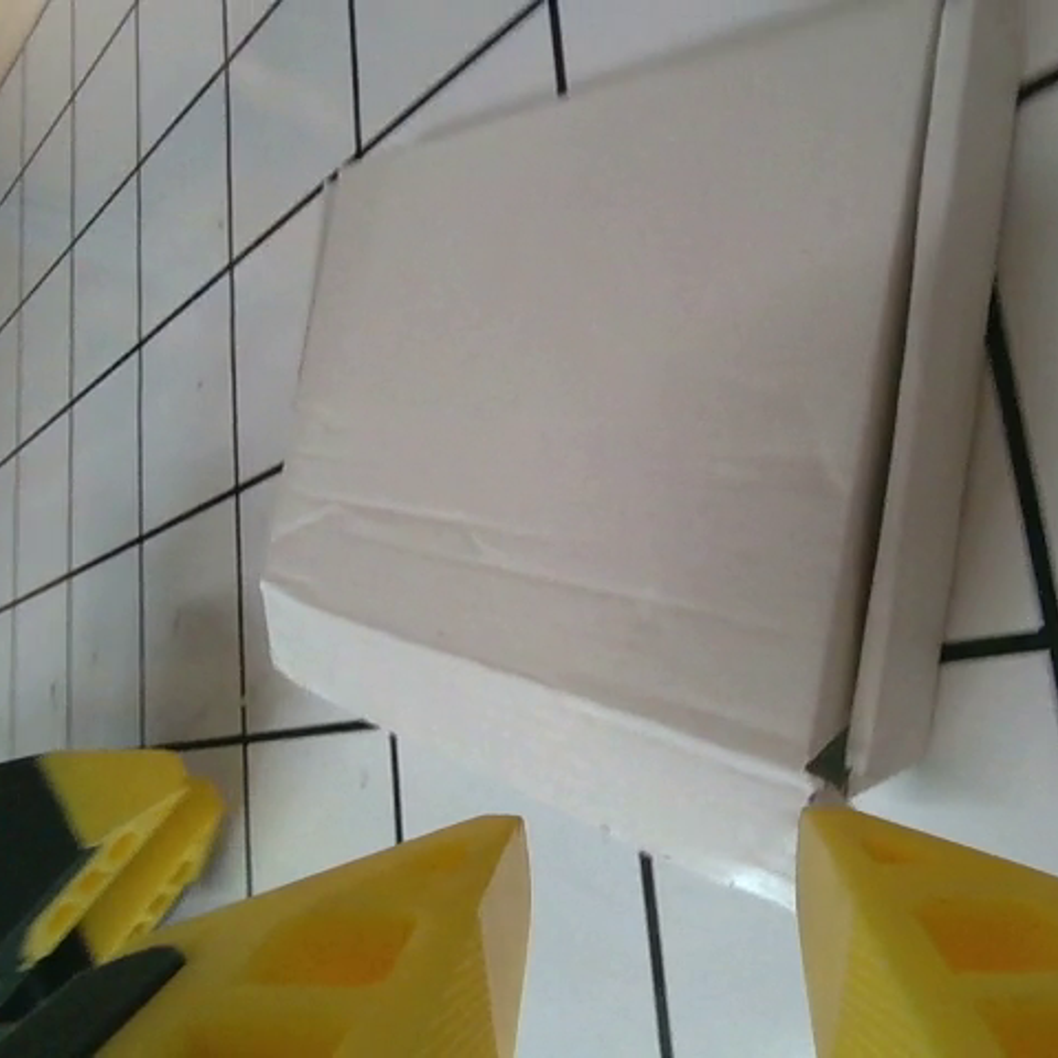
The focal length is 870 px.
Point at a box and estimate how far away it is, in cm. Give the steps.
Location: (620, 441)
Edges: (573, 812), (681, 57)
Apparent size = √((681 - 573)² + (812 - 57)²) = 763 px
True size ≈ 15.6 cm
Depth = focal length × true size / apparent size = 870 × 15.6 / 763 = 17.8 cm
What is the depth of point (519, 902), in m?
0.09
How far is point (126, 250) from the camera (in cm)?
45.5
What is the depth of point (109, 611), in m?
0.44
